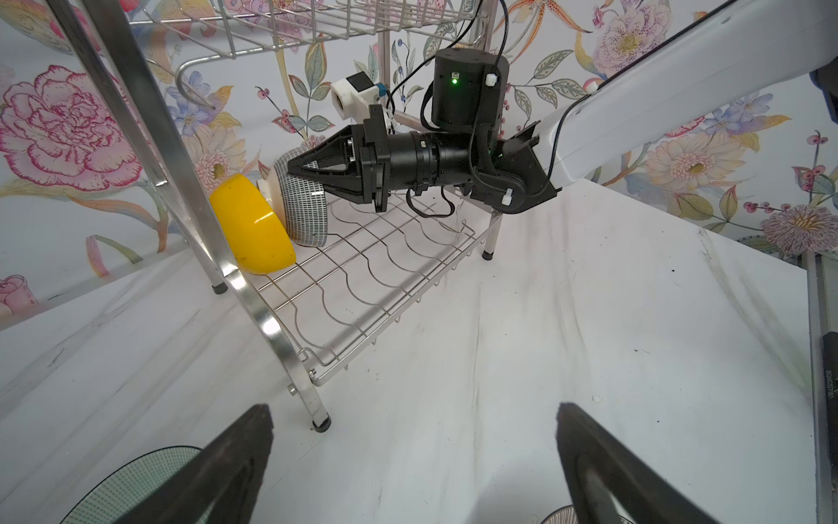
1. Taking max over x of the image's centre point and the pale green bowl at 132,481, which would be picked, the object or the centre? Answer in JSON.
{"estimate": "the centre"}
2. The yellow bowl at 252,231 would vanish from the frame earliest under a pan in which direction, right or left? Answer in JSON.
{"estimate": "right"}
